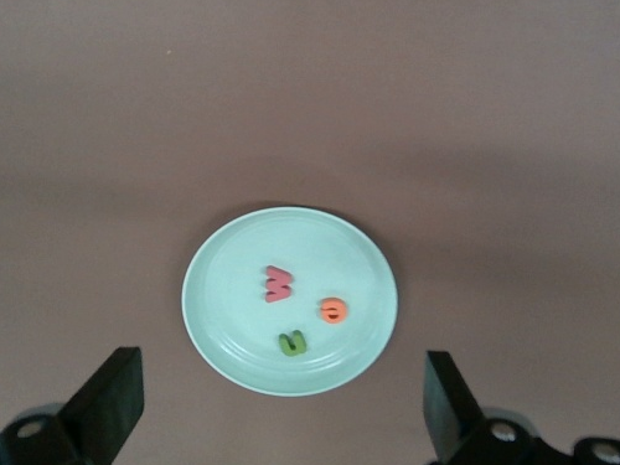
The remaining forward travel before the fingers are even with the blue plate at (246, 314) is 296mm.
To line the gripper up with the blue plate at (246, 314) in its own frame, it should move 58mm left and 100mm down.
